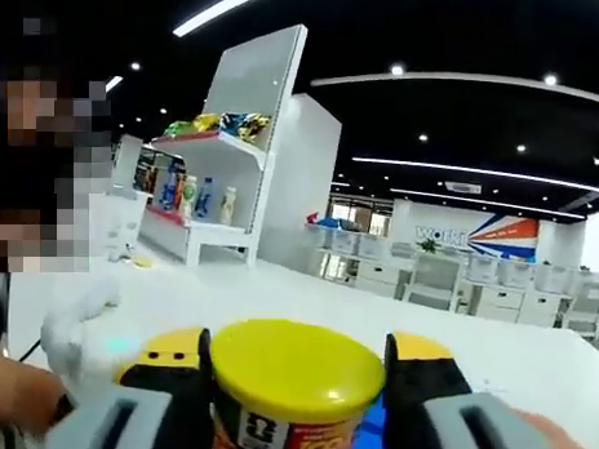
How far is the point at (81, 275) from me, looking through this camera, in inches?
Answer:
~20.7 in
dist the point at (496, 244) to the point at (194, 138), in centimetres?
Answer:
~775.2 cm
